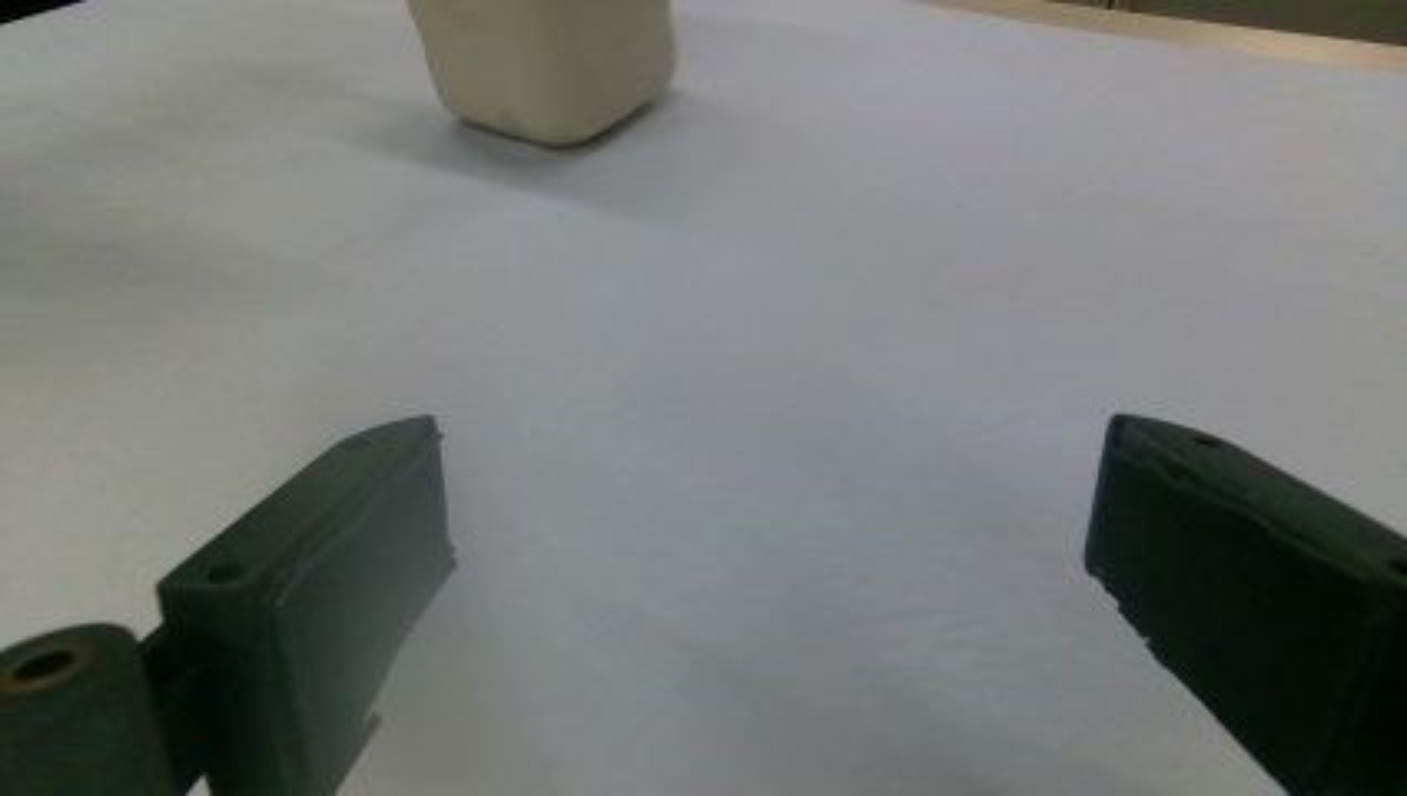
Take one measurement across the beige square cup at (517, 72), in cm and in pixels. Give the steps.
Real span ≈ 9.3 cm
Edges: (433, 72), (671, 72)
Apparent span = 671 − 433 = 238 px
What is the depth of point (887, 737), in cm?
12.4
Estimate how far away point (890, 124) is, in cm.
28.2
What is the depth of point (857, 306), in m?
0.205
